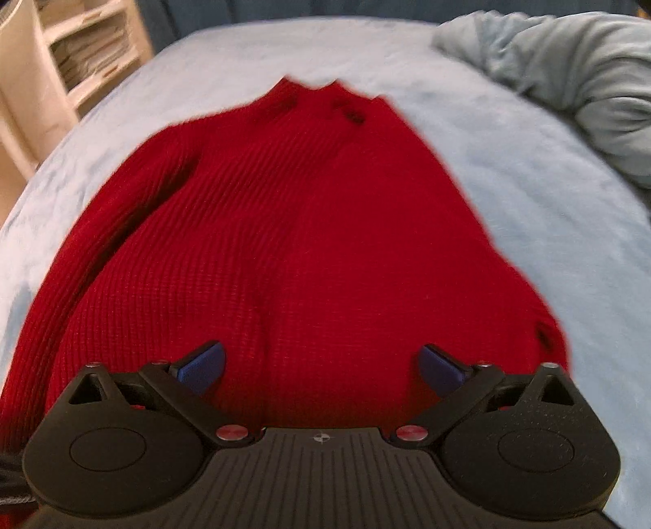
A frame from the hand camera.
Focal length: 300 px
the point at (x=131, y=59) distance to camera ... 0.713 metres
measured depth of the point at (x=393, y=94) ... 0.388 metres
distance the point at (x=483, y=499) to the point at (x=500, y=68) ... 0.708 metres
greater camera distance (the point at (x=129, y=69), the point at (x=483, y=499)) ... The point at (x=129, y=69)
